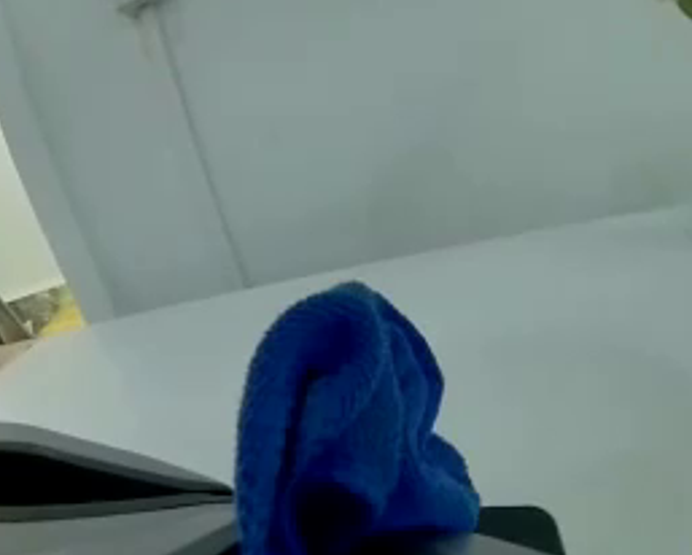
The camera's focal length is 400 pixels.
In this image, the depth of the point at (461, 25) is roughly 0.53 m.
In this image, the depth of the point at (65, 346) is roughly 0.55 m.
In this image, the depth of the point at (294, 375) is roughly 0.08 m.
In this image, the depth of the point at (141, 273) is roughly 0.71 m.
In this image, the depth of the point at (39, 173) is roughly 0.64 m.
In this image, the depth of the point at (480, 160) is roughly 0.59 m.
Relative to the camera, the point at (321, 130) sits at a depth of 0.60 m.
